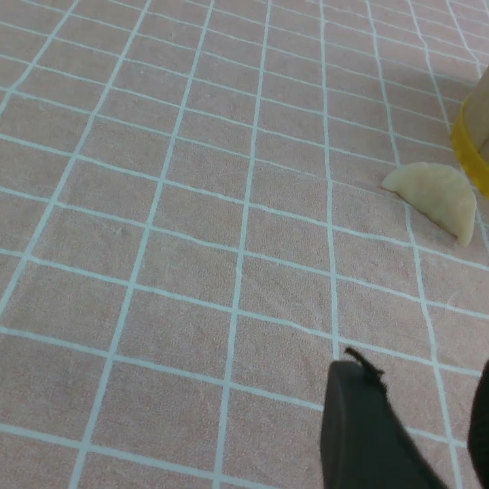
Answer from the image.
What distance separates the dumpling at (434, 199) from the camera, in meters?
Roughly 0.378 meters
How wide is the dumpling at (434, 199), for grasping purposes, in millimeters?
Roughly 55 millimeters
